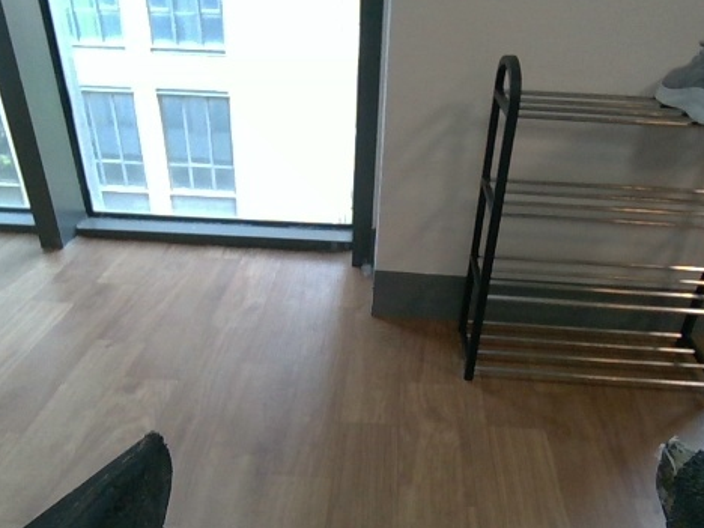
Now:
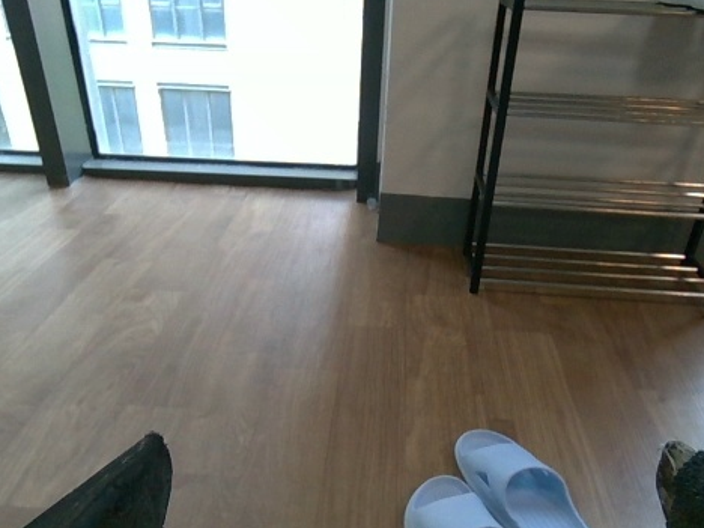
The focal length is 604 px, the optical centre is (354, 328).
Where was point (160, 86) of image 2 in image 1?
[158, 92]
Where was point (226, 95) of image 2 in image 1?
[225, 101]
